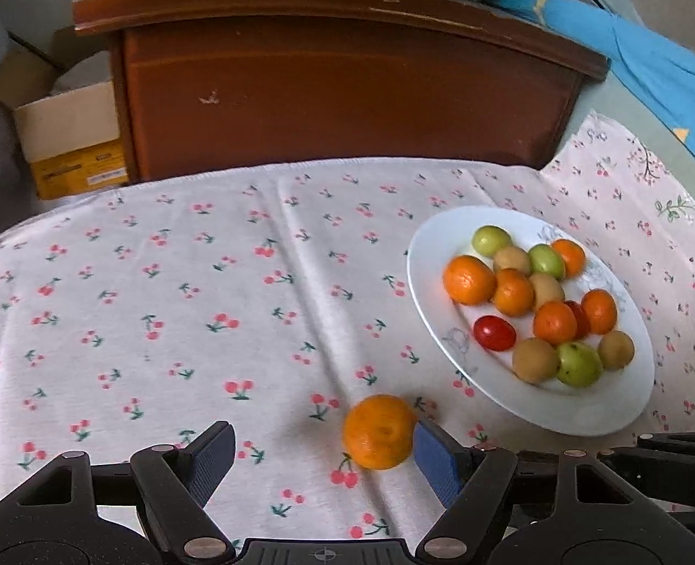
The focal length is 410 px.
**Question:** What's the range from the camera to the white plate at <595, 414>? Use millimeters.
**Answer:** 205 millimeters.

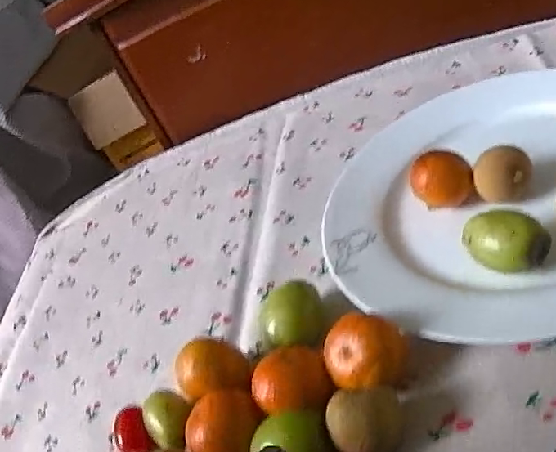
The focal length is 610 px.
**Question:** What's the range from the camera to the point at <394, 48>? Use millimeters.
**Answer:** 446 millimeters.

